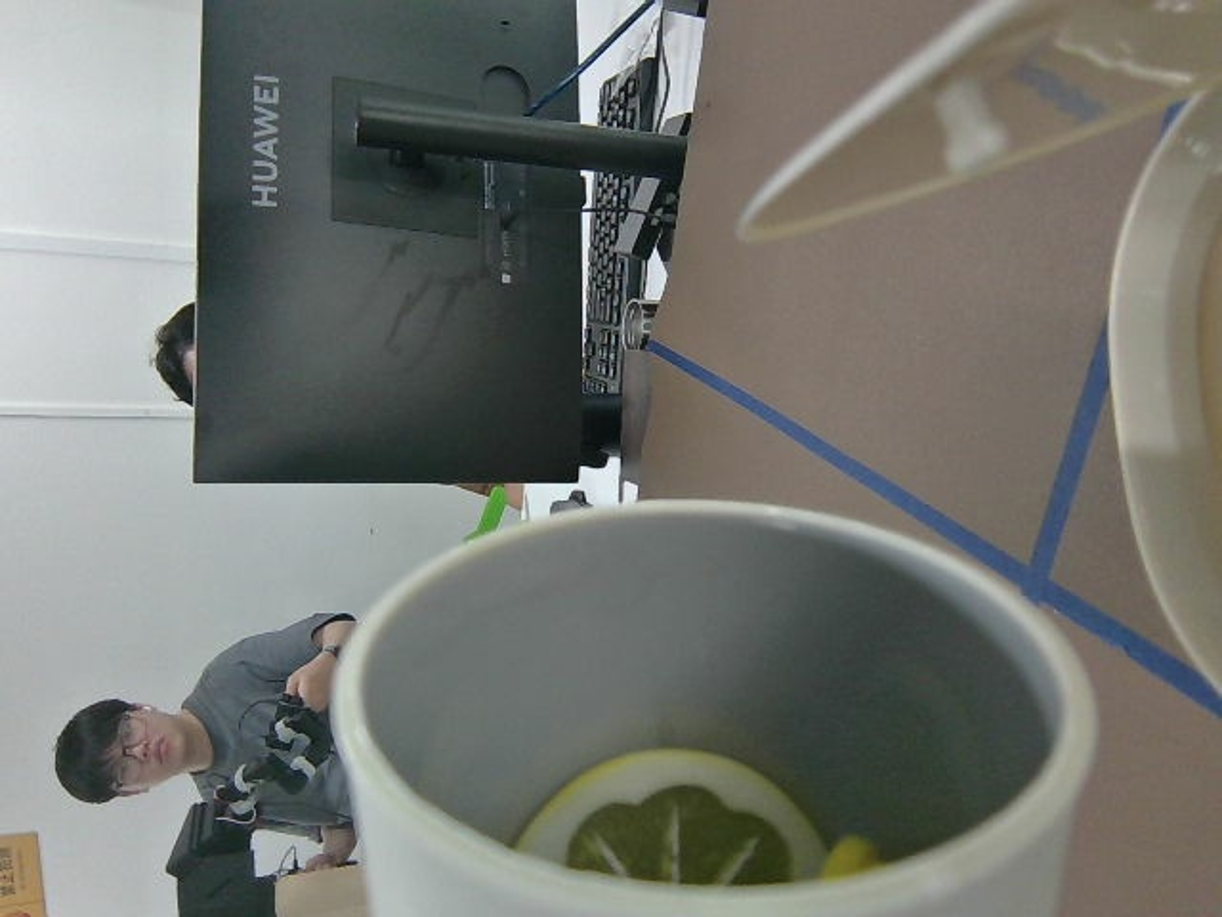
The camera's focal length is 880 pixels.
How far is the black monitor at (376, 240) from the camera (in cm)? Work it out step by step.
Physical size: about 31.2 cm
Edge pixels: (199, 240), (579, 240)
Size in pixels = 579 - 199 = 380 px
Depth = focal length * physical size / size in pixels = 880 * 31.2 / 380 = 72.3 cm
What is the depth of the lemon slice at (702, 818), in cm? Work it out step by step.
Physical size: about 4.1 cm
Edge pixels: (549, 802), (811, 830)
Size in pixels = sqrt((811 - 549)^2 + (830 - 802)^2) = 263 px
Depth = focal length * physical size / size in pixels = 880 * 4.1 / 263 = 13.7 cm
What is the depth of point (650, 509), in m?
0.14
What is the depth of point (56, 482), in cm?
235.3
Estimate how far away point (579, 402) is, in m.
0.79
